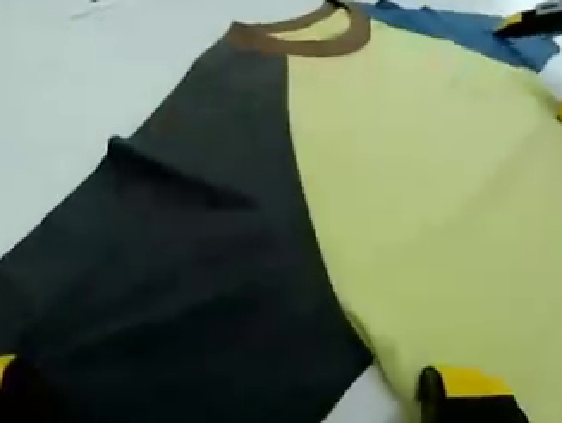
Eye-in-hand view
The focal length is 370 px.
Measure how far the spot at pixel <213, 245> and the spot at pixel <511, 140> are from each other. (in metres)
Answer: roughly 0.225 metres
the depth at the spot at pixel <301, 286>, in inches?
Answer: roughly 5.5 inches
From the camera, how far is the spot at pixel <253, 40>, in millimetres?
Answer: roughly 232 millimetres
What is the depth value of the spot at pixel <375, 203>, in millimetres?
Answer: roughly 166 millimetres
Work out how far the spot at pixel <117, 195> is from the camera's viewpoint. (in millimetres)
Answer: roughly 148 millimetres
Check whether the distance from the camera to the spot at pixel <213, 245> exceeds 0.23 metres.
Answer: no
